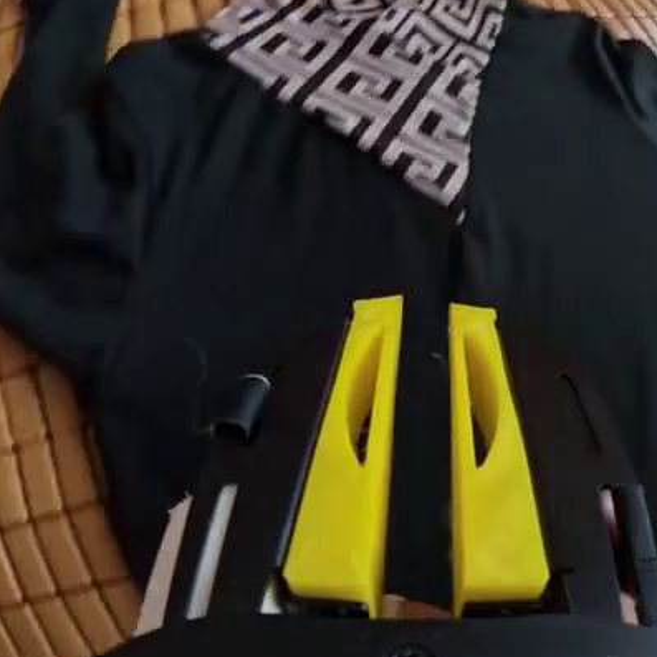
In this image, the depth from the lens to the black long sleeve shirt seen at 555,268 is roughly 34 cm.
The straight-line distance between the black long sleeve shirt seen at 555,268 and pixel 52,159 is 40 cm.
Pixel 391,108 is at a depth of 36 cm.
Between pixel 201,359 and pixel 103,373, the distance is 7 cm.
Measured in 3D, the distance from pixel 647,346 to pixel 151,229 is 40 cm.
